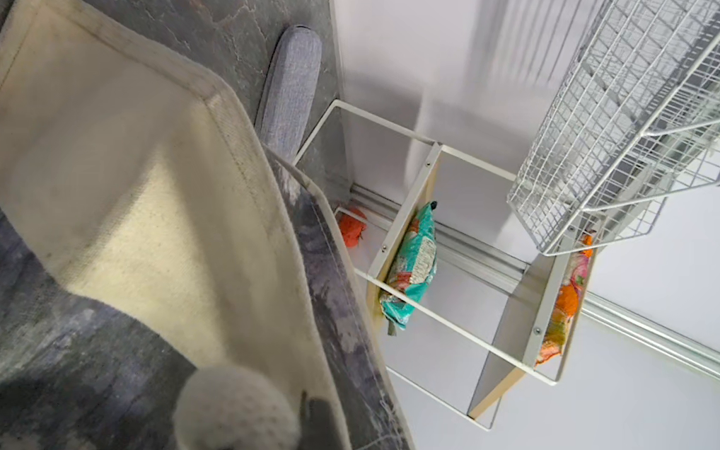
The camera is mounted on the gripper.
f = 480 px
> In this image, which is closer: the point at (337, 75) or the point at (687, 439)?
the point at (337, 75)
> In this image, which is closer: the point at (303, 58) or the point at (703, 392)?
the point at (303, 58)
> In this image, which is closer: the point at (76, 30) or the point at (465, 222)?
the point at (76, 30)
> Need depth of the point at (473, 103) from the camera. No need to be exact. Spell it out.
sixty-seven centimetres
> Work out how far the point at (337, 75) is from the point at (76, 30). No need to be exact. Spell it out.
forty-five centimetres
